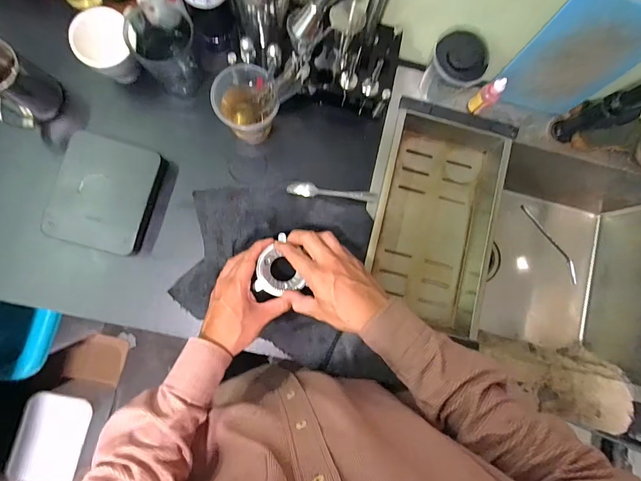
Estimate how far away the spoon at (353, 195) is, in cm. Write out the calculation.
Edge pixels: (286, 188), (377, 195)
Physical span across the view ≈ 14.4 cm
Span in the image = sqrt((377 - 286)^2 + (195 - 188)^2) = 91 px
Focal length ≈ 360 px
Depth = focal length * physical span / span in the image = 360 * 14.4 / 91 = 57.0 cm
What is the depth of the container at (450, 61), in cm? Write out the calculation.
Edge pixels: (470, 30), (441, 102)
Physical span across the view ≈ 11.8 cm
Span in the image = sqrt((470 - 441)^2 + (102 - 30)^2) = 78 px
Depth = focal length * physical span / span in the image = 360 * 11.8 / 78 = 54.5 cm
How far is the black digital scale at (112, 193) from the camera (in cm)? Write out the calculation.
Edge pixels: (122, 142), (88, 247)
Physical span across the view ≈ 16.2 cm
Span in the image = sqrt((122 - 88)^2 + (247 - 142)^2) = 110 px
Depth = focal length * physical span / span in the image = 360 * 16.2 / 110 = 53.0 cm
